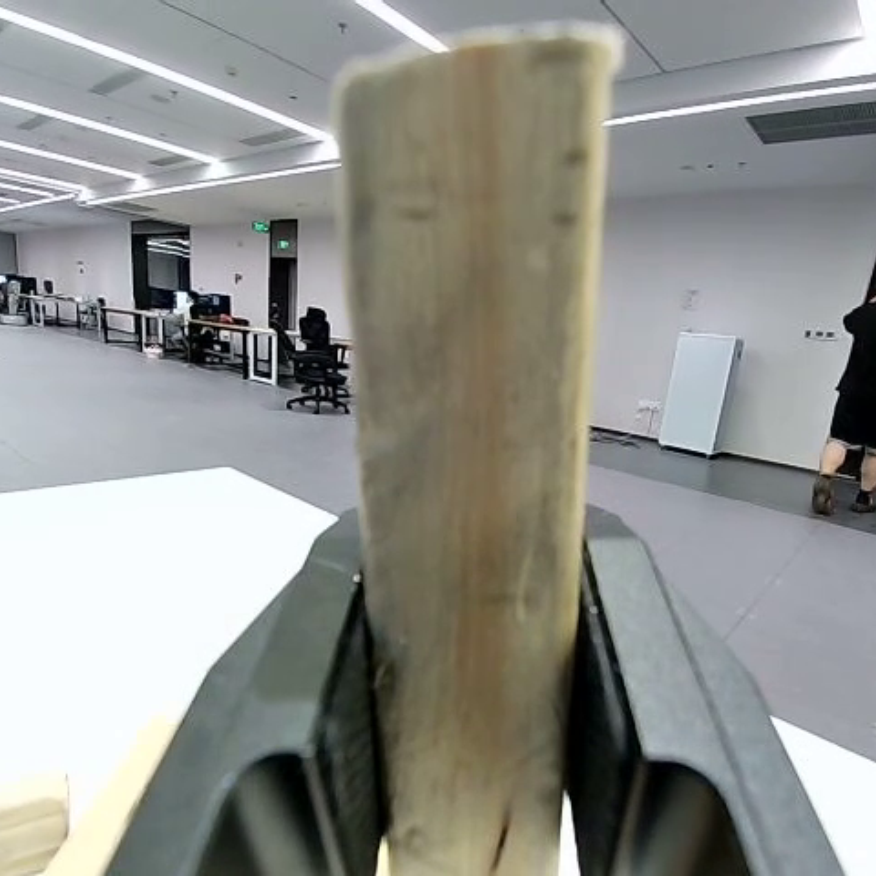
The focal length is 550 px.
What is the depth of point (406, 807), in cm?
6.9
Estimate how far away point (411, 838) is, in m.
0.071
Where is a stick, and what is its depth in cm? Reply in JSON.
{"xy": [473, 146], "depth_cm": 4.9}
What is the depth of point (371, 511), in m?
0.060
